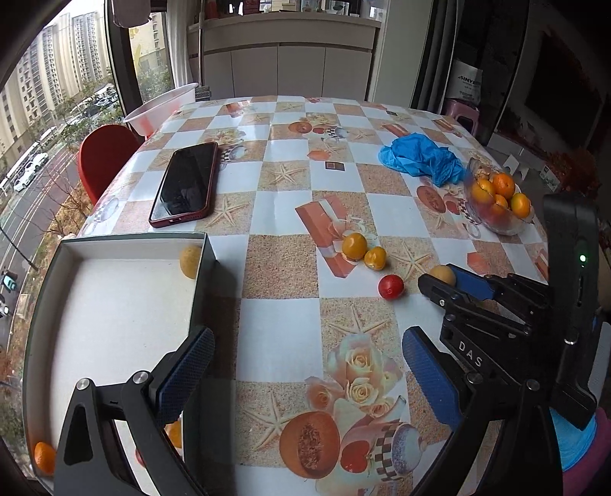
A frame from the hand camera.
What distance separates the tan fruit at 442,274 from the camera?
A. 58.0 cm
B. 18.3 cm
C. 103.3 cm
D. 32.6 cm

B

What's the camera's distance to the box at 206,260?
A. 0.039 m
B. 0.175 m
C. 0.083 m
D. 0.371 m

B

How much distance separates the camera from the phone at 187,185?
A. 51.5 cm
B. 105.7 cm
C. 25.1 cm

C

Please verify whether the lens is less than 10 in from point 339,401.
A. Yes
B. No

A

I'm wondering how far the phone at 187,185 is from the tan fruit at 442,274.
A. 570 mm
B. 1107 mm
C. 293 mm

C

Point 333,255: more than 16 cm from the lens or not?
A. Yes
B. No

A

